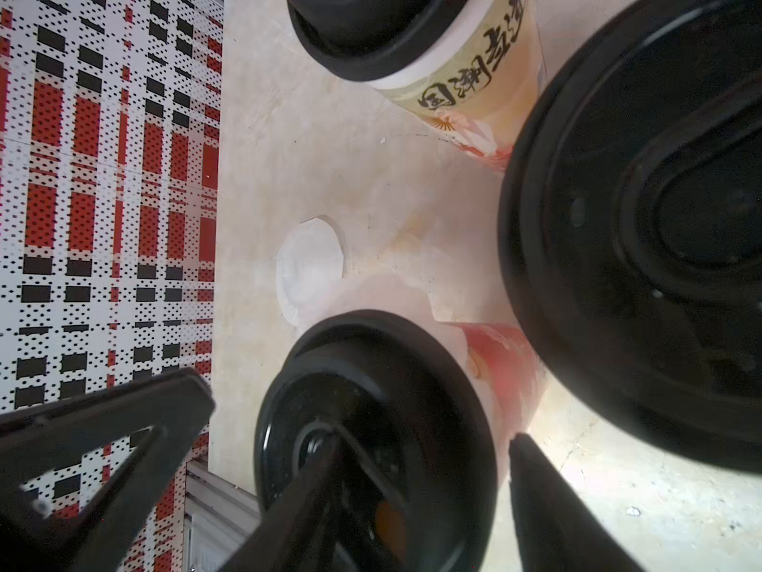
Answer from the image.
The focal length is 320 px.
The forward distance from the fingertips along the tool axis to the black lid at x=365, y=38 is 7 cm.
For a straight-on approach to the black lid at x=365, y=38, shift the end effector 2 cm to the left and 11 cm up.
